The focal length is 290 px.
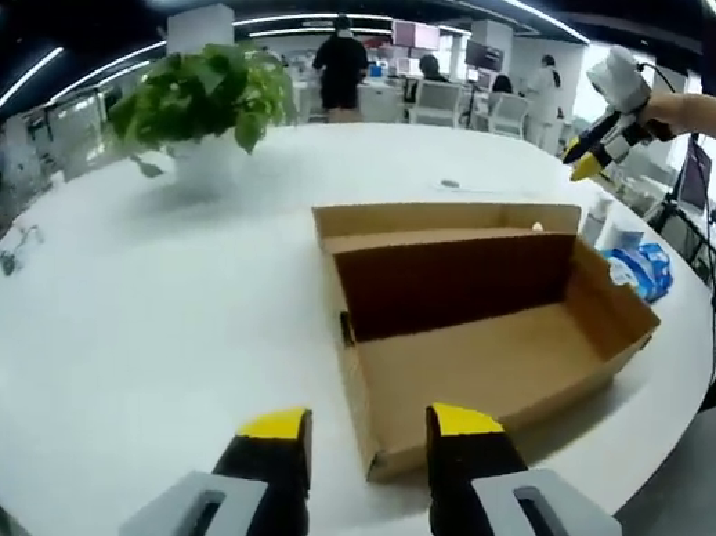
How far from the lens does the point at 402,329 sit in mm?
276

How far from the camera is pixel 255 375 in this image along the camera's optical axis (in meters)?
0.234

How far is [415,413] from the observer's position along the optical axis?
0.687ft

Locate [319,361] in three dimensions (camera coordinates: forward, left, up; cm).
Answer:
(25.0, 3.4, -8.3)

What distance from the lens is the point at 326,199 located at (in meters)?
0.487

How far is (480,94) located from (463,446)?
13.355 feet

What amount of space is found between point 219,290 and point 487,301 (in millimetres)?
304

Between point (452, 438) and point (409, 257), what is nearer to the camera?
point (452, 438)

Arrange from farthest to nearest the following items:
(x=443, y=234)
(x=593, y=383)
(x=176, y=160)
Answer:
1. (x=176, y=160)
2. (x=443, y=234)
3. (x=593, y=383)

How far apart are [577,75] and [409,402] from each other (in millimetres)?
6231

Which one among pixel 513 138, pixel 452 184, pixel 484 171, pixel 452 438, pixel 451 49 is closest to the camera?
pixel 452 438

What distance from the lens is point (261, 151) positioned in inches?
28.41

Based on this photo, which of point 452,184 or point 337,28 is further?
point 337,28

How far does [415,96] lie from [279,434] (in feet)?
9.363

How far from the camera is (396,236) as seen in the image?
1.254ft

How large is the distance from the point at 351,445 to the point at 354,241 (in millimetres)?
245

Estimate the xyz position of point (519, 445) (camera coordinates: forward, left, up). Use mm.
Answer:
(181, -132, -146)

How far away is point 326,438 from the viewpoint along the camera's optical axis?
7.65 inches

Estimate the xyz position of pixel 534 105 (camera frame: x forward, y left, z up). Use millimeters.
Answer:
(2758, -2178, 2075)

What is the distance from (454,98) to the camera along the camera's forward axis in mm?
2328

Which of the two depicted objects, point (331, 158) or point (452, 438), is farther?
point (331, 158)

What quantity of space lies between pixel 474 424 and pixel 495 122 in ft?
11.214

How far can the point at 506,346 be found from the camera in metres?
0.260
